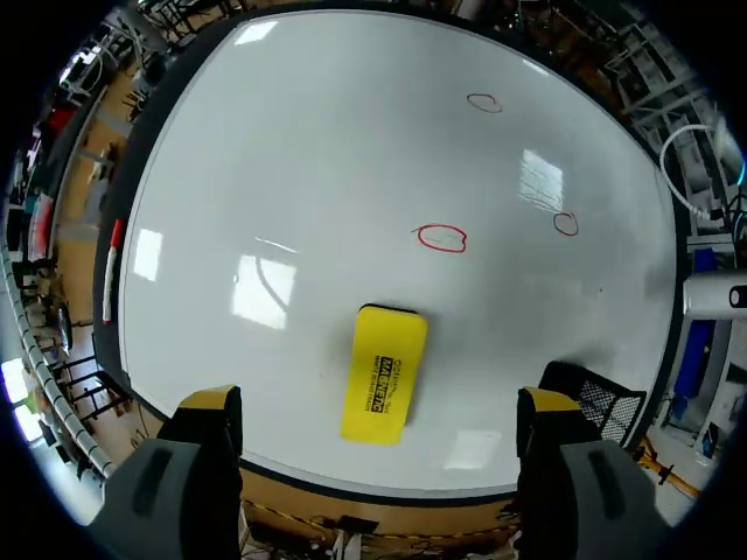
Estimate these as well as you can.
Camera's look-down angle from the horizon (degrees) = 90
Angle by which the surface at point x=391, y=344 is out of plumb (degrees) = 87
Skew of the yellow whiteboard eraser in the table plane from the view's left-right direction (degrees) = 81
